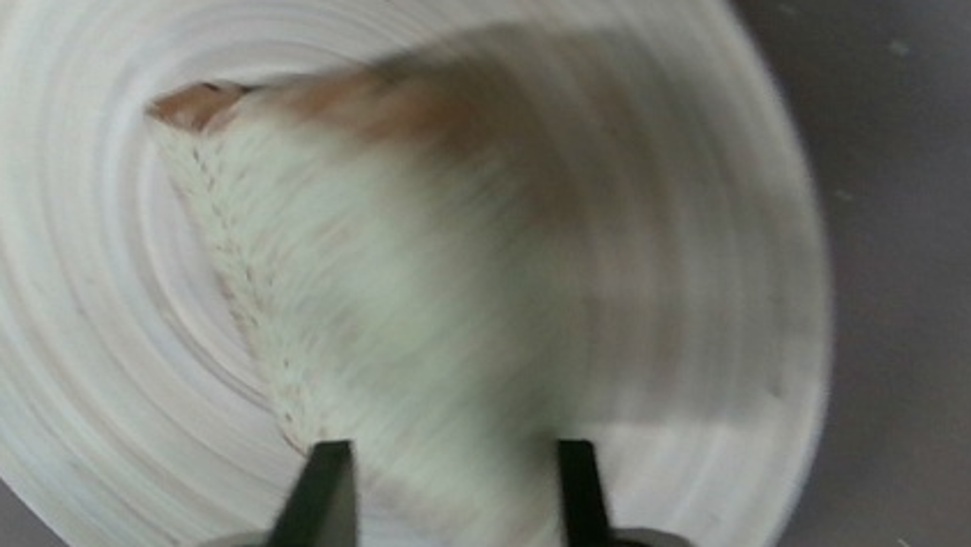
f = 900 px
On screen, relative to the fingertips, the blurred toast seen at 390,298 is higher.
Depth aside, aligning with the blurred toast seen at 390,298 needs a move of 1.2 centimeters to the left and 3.2 centimeters up.
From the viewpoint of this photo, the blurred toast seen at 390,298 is 17.3 centimeters away.
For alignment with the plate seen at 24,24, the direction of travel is left.
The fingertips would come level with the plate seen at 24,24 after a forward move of 10.9 centimeters.
